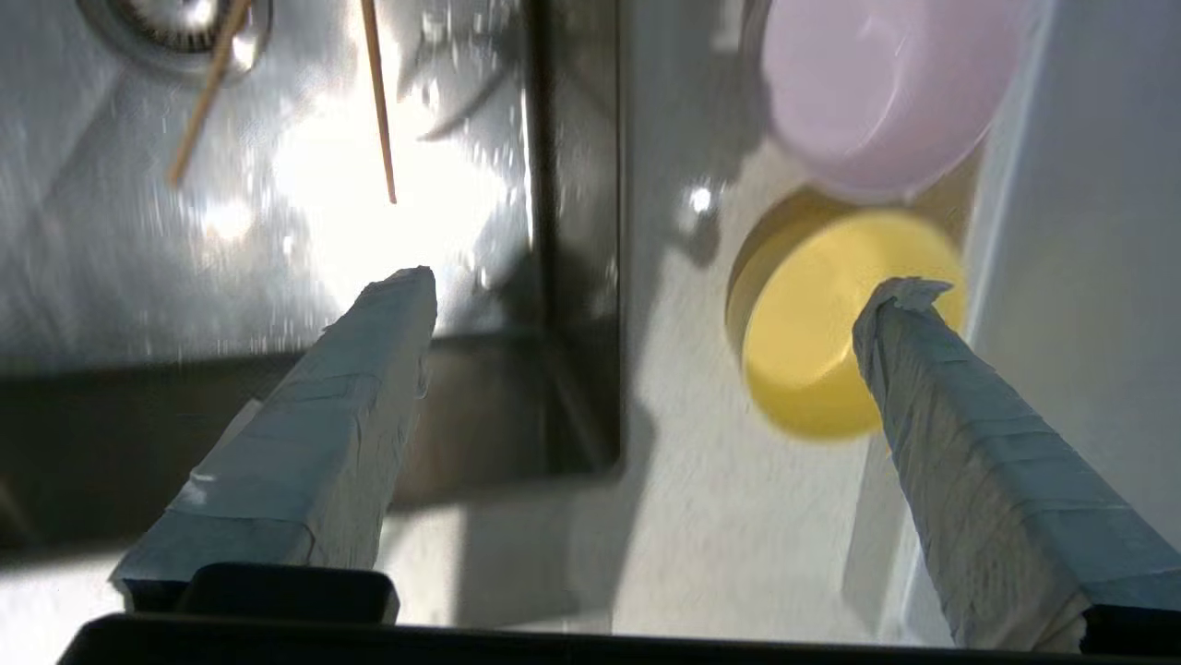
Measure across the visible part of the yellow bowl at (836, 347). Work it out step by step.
Actual span ≈ 12.2 cm
Edges: (817, 442), (867, 206)
Span in pixels = √((867 - 817)² + (442 - 206)²) = 241 px
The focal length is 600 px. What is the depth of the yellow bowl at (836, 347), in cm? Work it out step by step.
Depth = focal length × actual span / span in pixels = 600 × 12.2 / 241 = 30.4 cm
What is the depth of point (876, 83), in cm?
28.7
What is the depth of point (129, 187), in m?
0.426
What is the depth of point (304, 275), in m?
0.471
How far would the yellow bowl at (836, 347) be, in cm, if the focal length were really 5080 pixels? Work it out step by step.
Depth = focal length × actual span / span in pixels = 5080 × 12.2 / 241 = 257.2 cm
